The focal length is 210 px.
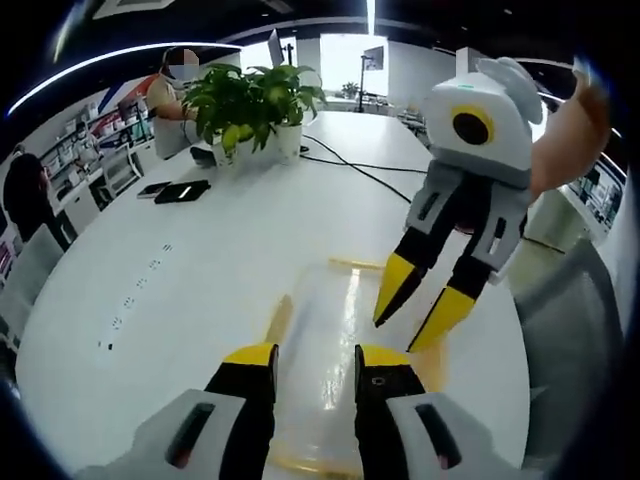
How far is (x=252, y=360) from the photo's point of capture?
0.285 feet

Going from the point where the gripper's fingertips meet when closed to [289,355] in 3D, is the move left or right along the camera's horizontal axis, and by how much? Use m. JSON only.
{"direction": "left", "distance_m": 0.026}

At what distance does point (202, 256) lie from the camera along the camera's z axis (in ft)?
0.98

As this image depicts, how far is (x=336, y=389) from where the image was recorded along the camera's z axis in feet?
0.56

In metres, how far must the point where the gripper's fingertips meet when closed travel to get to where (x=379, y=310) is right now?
0.04

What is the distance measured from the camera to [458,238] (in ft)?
1.06

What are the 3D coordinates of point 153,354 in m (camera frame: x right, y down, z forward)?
(-0.202, 0.132, 0.178)

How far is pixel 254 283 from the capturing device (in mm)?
264

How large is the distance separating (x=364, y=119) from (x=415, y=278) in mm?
1330

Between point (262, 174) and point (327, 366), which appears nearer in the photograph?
point (327, 366)

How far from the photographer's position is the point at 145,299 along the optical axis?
0.23 m

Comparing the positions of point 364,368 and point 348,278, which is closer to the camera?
point 364,368

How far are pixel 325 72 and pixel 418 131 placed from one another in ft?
9.06

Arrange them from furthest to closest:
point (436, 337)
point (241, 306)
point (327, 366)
point (241, 306)
point (327, 366)
point (436, 337)

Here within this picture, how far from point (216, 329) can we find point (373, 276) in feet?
0.68

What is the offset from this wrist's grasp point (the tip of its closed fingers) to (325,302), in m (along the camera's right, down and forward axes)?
(0.012, 0.013, 0.119)

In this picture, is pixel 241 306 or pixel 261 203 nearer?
pixel 241 306

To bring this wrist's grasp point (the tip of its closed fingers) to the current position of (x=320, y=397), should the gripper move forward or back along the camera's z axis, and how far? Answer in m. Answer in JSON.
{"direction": "forward", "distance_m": 0.040}

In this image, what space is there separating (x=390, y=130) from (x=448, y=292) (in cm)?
108.4

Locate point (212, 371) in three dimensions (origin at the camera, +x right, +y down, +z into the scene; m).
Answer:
(-0.111, 0.131, 0.177)

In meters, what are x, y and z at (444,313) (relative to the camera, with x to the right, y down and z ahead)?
(0.076, 0.039, 0.105)

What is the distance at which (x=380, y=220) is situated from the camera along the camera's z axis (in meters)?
0.36

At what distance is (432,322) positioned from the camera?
0.11m

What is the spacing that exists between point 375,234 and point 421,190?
191mm

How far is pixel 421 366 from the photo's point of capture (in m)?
0.18

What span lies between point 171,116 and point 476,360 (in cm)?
148.5

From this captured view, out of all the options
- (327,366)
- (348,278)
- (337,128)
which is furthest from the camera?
(337,128)
